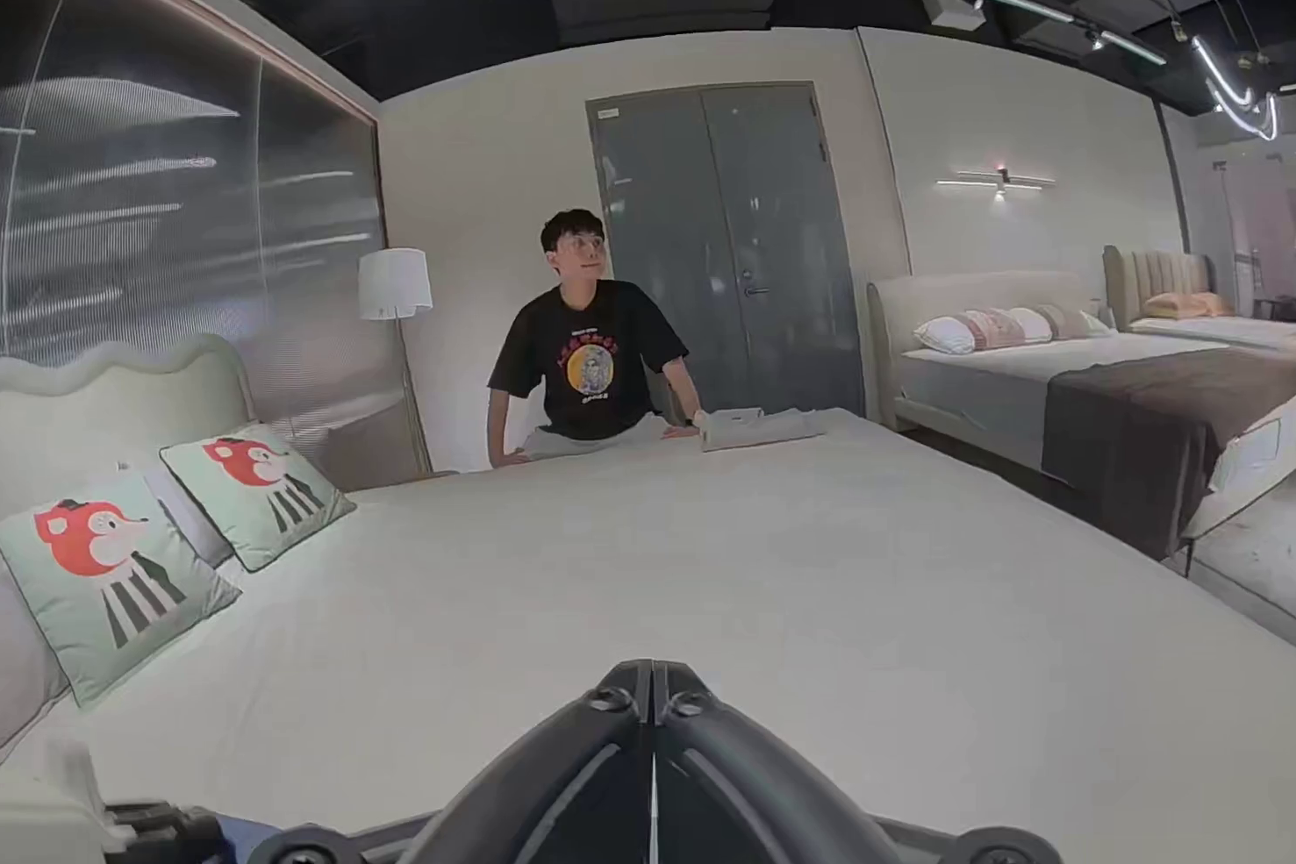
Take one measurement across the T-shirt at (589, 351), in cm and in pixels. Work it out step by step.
Real size ≈ 52.5 cm
Edges: (548, 418), (632, 284)
Apparent size = √((632 - 548)² + (418 - 284)²) = 158 px
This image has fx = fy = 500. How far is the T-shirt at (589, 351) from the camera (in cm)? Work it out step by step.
Distance from the camera = focal length × real size / apparent size = 500 × 52.5 / 158 = 166.1 cm
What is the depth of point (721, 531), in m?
0.739
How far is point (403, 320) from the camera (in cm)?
278.8
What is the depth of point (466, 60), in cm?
242.7
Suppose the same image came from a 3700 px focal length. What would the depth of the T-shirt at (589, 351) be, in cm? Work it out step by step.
Distance from the camera = focal length × real size / apparent size = 3700 × 52.5 / 158 = 1229.4 cm
